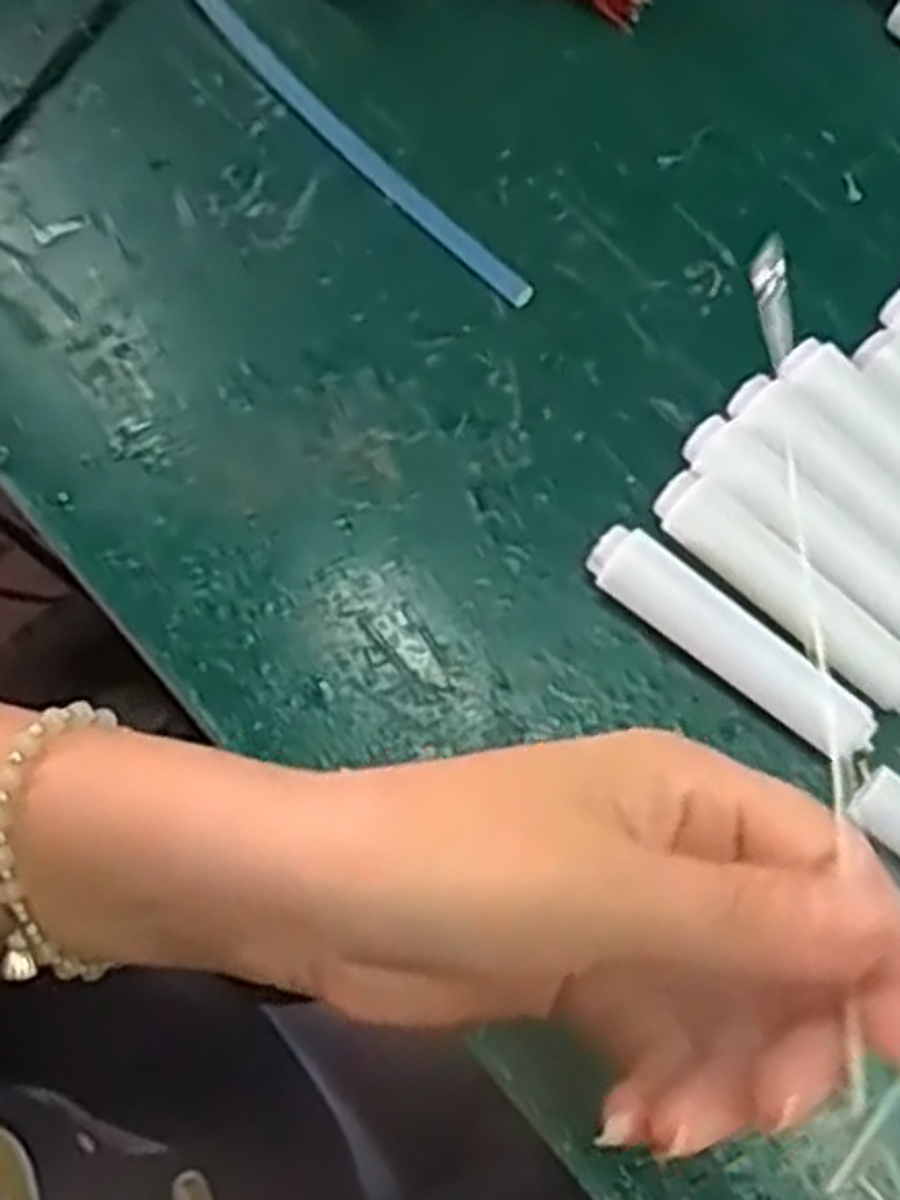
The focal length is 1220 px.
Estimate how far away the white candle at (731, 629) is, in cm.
33.4
